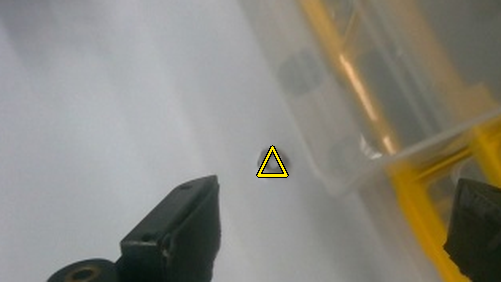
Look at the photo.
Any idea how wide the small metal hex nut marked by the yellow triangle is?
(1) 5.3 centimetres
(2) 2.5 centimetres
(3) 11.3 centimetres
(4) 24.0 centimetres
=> 2
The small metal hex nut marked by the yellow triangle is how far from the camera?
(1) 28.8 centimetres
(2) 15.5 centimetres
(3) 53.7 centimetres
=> 1
